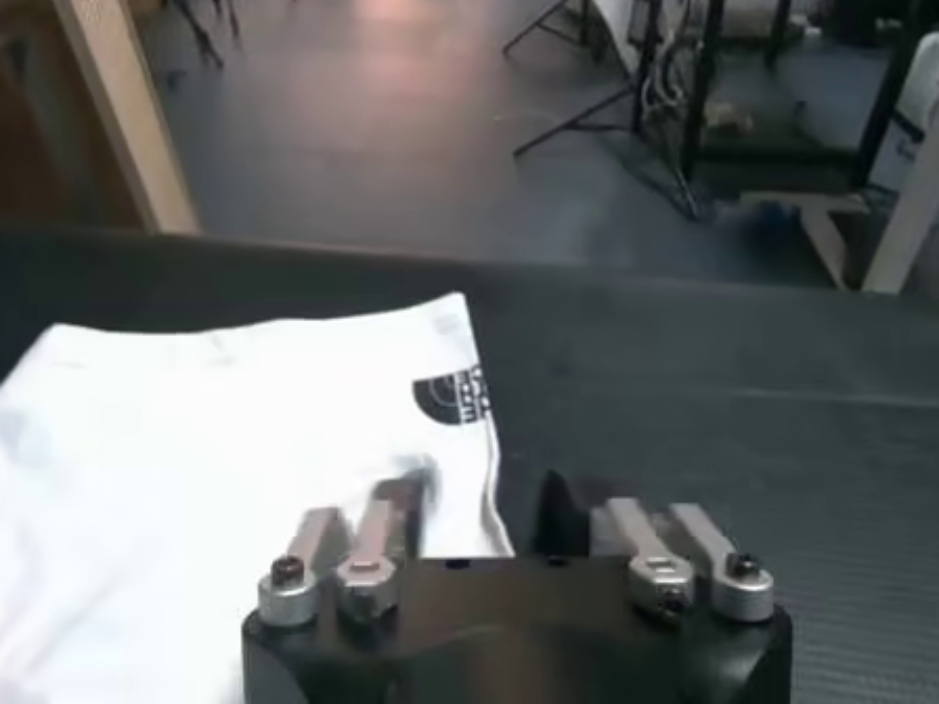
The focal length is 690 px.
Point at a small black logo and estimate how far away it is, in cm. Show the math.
Position in the image: (453, 394)
Opposite edges: (420, 406), (487, 391)
Size in the image = sqrt((487 - 420)^2 + (406 - 391)^2) = 69 px
Actual size ≈ 2.6 cm
Distance from the camera = focal length * actual size / size in the image = 690 * 2.6 / 69 = 26.0 cm
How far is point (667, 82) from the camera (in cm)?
198.5
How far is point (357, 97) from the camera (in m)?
2.63
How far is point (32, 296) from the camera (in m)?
0.31
